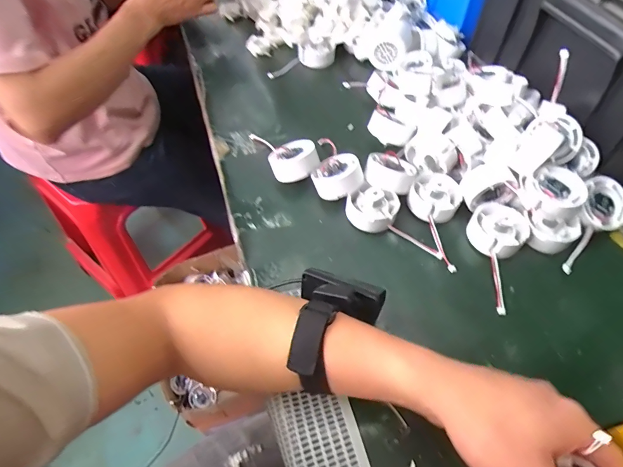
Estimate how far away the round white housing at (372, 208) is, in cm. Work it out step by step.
Opposite edges: (346, 199), (396, 216)
Physical size ≈ 5.7 cm
Apparent size = √((396 - 346)² + (216 - 199)²) = 53 px
Focal length ≈ 390 px
Distance = focal length × physical size / apparent size = 390 × 5.7 / 53 = 41.9 cm
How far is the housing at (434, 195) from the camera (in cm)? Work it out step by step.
Opposite edges: (406, 198), (462, 198)
Physical size ≈ 6.2 cm
Apparent size = 462 - 406 = 56 px
Distance = focal length × physical size / apparent size = 390 × 6.2 / 56 = 43.2 cm
